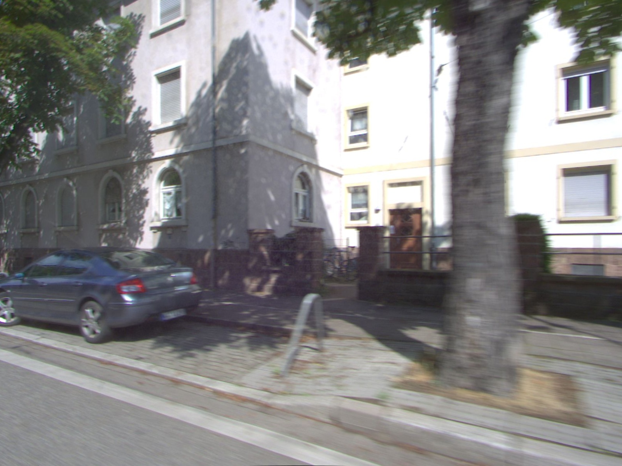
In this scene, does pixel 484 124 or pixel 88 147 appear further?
pixel 88 147

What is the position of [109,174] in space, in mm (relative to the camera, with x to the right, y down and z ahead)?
(-7262, -2011, 13503)

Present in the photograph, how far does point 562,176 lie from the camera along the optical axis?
12.0 metres

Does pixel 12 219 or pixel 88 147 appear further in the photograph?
pixel 12 219

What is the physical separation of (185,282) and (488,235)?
492cm

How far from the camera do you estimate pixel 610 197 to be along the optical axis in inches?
455

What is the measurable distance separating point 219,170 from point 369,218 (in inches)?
256

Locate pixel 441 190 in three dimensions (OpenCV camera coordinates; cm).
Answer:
(460, -145, 1373)

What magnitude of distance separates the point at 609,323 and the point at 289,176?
8.63 m

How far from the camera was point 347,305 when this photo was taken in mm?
8193

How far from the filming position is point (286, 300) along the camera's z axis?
912 centimetres

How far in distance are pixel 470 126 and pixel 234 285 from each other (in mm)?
8193

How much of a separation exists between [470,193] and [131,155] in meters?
12.3

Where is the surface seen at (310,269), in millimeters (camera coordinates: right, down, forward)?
(-31, 870, 9375)

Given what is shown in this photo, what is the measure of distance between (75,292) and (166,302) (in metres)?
1.53

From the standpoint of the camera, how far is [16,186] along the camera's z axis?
672 inches

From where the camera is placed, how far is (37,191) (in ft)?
52.8

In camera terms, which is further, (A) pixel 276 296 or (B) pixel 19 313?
(A) pixel 276 296

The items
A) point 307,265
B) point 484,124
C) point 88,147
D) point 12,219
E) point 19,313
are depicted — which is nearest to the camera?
point 484,124

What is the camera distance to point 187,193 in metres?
11.6

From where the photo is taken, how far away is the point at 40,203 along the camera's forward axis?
1599 centimetres

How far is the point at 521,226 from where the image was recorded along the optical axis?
23.4ft

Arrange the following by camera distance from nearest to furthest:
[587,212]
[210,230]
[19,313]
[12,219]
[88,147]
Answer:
[19,313] < [210,230] < [587,212] < [88,147] < [12,219]
